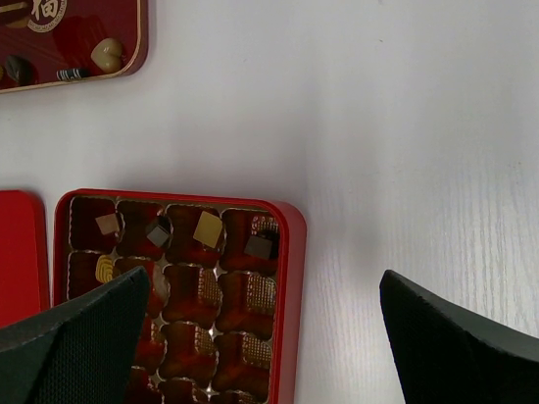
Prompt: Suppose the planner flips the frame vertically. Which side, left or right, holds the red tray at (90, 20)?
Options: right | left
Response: left

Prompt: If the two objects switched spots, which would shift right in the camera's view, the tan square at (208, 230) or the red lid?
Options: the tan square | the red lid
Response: the red lid

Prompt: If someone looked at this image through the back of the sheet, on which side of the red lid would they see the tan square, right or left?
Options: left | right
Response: left

